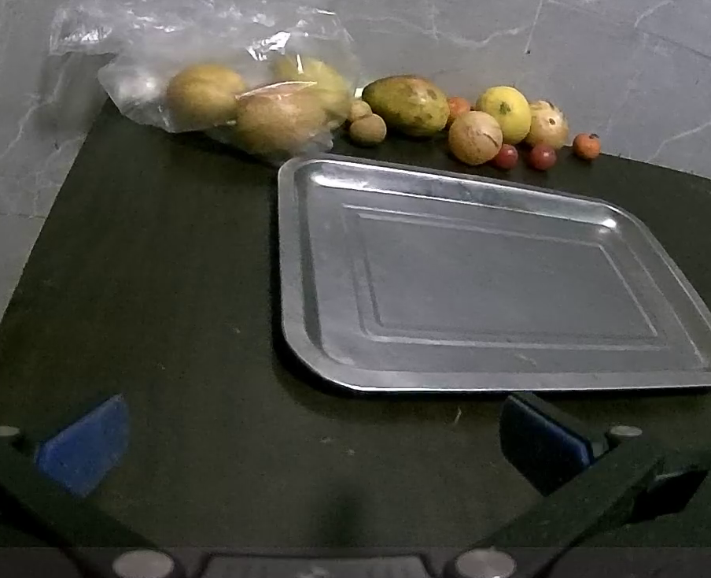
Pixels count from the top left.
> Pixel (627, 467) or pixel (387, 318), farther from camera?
pixel (387, 318)
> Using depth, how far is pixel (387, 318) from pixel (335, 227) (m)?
about 0.079 metres
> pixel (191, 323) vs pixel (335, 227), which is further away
pixel (335, 227)
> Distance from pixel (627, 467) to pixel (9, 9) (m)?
about 0.489 metres
